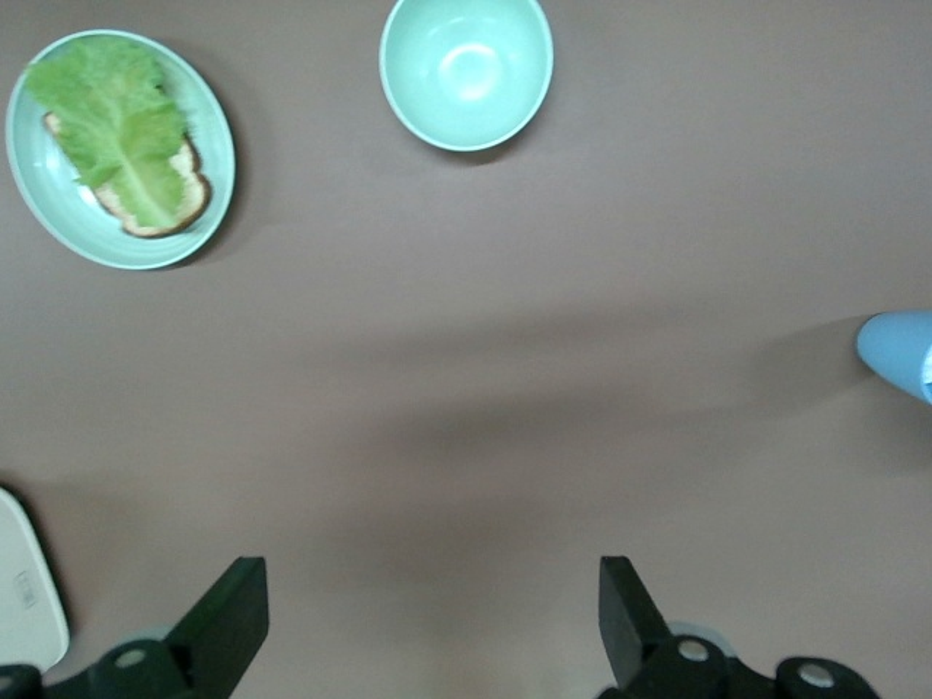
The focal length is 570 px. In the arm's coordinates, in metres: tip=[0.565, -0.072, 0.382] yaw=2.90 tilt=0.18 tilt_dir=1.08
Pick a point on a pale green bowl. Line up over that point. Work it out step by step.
Pale green bowl: pixel (463, 64)
Going straight down, the gripper lands at: (477, 314)
Offset right in the image ≈ -0.008 m
Offset up in the image ≈ 0.220 m
Image right, in the arm's axes = (cos(yaw), sin(yaw)) = (cos(2.90), sin(2.90)) = (-0.971, 0.239)
Image up, in the arm's axes = (-sin(yaw), cos(yaw)) = (-0.239, -0.971)
Move = offset right × image right + offset up × image up = -0.008 × (-0.971, 0.239) + 0.220 × (-0.239, -0.971) = (-0.045, -0.216) m
Target = tip + move = (0.565, -0.072) + (-0.045, -0.216) = (0.520, -0.288) m
Length of the move = √((-0.045)² + (-0.216)²) = 0.221 m
Lined up to begin with (within 0.02 m)? 0.221 ≥ 0.02, so no
